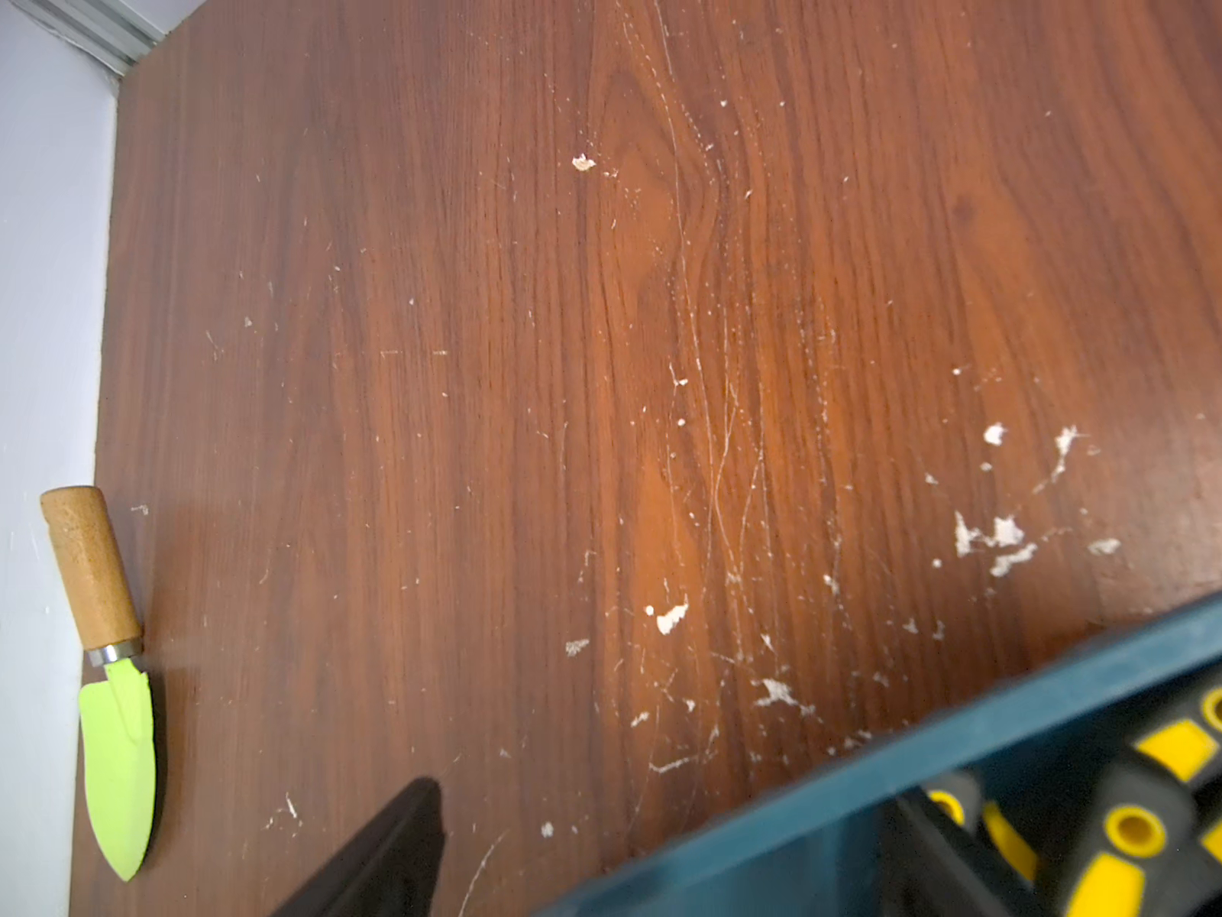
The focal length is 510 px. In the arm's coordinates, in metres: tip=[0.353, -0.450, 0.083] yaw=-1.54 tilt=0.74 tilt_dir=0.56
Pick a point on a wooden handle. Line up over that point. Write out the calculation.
Wooden handle: at (93, 571)
Going straight down, the gripper lands at: (739, 713)
Error right in the image ≈ -0.324 m
Error up in the image ≈ 0.043 m
Image right, in the arm's axes = (cos(yaw), sin(yaw)) = (cos(-1.54), sin(-1.54)) = (0.031, -1.000)
Image up, in the arm's axes = (-sin(yaw), cos(yaw)) = (1.000, 0.031)
Move = error right × image right + error up × image up = -0.324 × (0.031, -1.000) + 0.043 × (1.000, 0.031) = (0.033, 0.325) m
Goal = tip + move = (0.353, -0.450) + (0.033, 0.325) = (0.386, -0.125) m
Length of the move = √(0.033² + 0.325²) = 0.327 m
Lined up before the move (within 0.02 m)? 0.327 ≥ 0.02, so no
